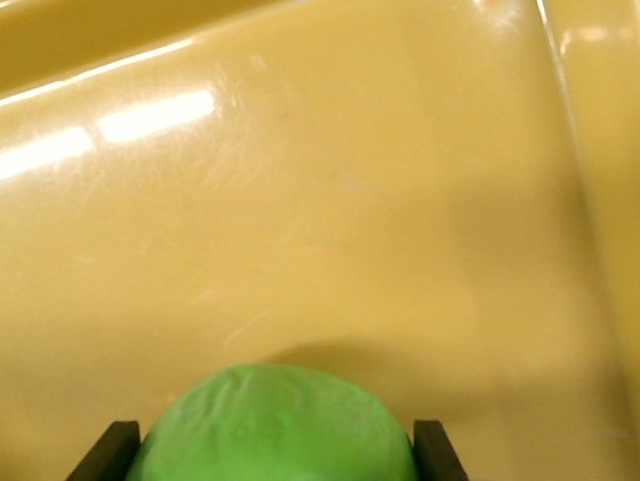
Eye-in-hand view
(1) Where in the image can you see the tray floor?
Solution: x=340, y=191
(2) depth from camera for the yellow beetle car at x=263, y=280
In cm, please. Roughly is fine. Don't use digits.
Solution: Not in this picture
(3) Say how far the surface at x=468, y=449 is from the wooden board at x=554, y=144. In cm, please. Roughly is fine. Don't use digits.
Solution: Wooden board not visible
